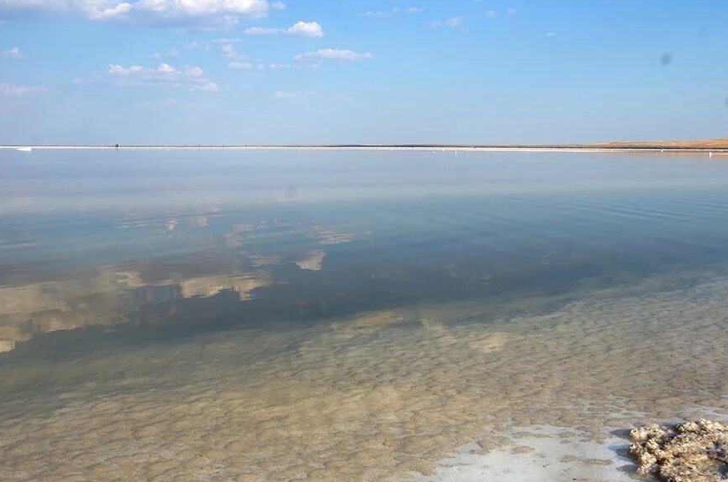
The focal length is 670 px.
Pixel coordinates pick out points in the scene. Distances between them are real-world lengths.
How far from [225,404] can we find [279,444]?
1.40m

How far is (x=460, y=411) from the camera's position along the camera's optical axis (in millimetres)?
8028

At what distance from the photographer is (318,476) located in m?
6.59

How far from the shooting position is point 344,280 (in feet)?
49.6

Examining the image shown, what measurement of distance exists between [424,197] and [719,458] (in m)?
29.3

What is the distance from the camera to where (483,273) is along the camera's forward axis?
15.7 metres

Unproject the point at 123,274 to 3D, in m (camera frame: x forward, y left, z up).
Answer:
(15.75, 5.47, -0.79)

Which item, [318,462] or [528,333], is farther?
[528,333]

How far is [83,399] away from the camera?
871 centimetres

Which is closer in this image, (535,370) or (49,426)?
(49,426)

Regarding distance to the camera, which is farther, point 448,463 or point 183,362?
point 183,362

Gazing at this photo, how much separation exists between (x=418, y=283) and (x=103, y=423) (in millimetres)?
8152

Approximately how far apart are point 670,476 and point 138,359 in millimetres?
7420

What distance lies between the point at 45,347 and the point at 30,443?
3547 mm

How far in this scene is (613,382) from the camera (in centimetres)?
886

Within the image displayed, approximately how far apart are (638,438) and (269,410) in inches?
169

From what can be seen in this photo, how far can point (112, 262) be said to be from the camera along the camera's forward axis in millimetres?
17260

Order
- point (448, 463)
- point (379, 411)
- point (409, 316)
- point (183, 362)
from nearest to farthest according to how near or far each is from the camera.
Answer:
point (448, 463) < point (379, 411) < point (183, 362) < point (409, 316)

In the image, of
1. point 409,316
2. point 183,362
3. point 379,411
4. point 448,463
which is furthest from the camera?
point 409,316

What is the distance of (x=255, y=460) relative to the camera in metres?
6.97

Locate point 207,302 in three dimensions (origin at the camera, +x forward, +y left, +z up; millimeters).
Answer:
(13302, 3043, -1205)

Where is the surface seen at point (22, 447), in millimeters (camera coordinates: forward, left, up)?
(7425, 3660, -2223)

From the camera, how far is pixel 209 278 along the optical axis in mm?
15248
